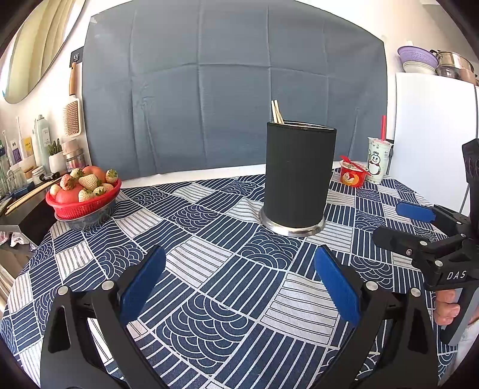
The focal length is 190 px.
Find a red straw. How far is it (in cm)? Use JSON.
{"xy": [383, 128], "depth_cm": 40.8}
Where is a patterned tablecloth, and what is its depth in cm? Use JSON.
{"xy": [210, 269], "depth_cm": 21.0}
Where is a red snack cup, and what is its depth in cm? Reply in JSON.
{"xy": [353, 174], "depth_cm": 41.7}
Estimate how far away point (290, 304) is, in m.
0.162
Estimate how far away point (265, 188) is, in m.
0.291
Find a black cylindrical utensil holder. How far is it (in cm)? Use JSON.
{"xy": [298, 176], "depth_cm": 23.5}
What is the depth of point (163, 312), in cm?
14.9
